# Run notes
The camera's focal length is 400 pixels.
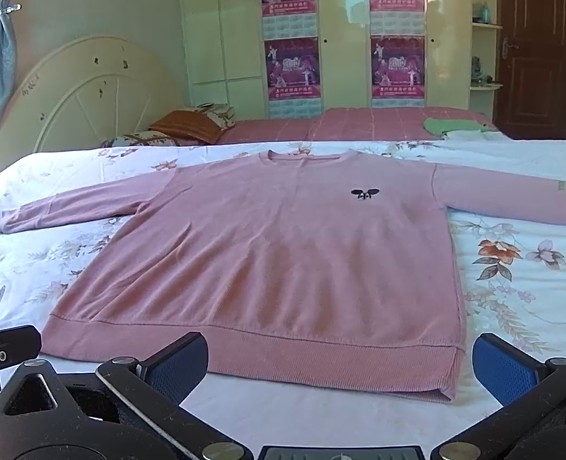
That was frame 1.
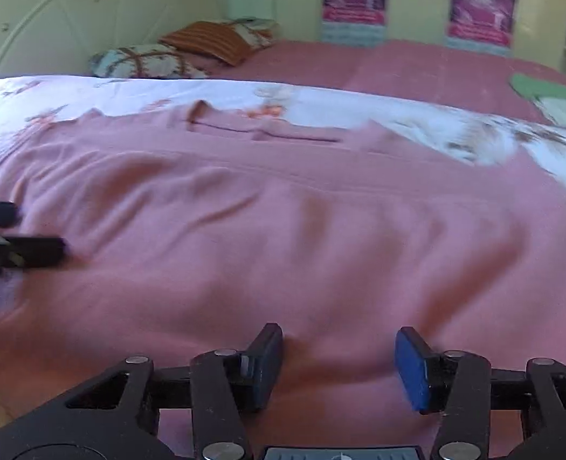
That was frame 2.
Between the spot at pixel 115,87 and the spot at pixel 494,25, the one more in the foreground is the spot at pixel 115,87.
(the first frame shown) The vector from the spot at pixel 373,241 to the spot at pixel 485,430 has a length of 39.1 centimeters.
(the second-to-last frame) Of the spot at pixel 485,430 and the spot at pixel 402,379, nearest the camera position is the spot at pixel 485,430.
